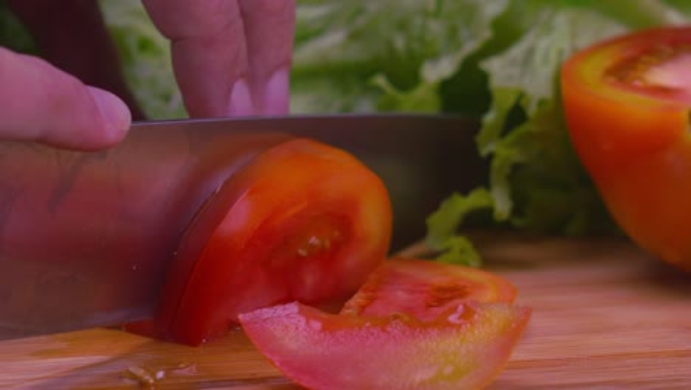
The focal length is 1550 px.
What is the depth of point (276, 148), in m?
0.357
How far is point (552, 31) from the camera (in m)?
0.462
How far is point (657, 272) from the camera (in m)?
0.404
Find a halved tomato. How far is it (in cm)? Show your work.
Position in the image: (278, 240)
Endpoints: (154, 322), (378, 178)
Span in pixels = √((378 − 154)² + (322 − 178)²) = 266 px
Physical span ≈ 6.0 cm
Depth = focal length × physical span / span in pixels = 1550 × 6.0 / 266 = 35.0 cm
